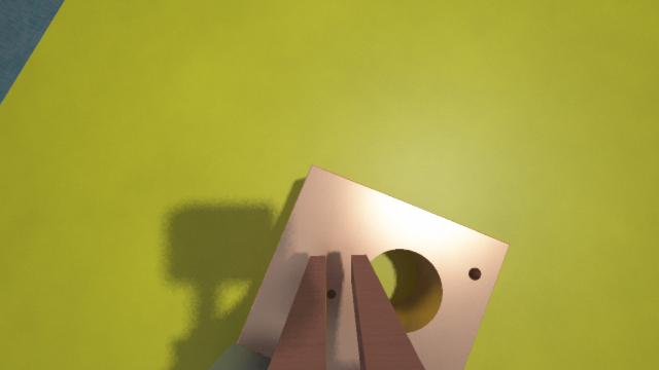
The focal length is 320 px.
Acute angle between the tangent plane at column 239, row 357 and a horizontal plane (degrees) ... 88
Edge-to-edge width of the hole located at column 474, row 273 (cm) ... 0.6
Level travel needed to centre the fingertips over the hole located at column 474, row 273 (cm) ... 6.0
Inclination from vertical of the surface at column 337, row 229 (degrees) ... 90
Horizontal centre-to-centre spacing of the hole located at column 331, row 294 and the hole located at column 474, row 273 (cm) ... 6.3
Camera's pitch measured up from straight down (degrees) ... 5
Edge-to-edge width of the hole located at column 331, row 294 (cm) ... 0.4
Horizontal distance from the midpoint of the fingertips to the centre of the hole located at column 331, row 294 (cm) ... 1.6
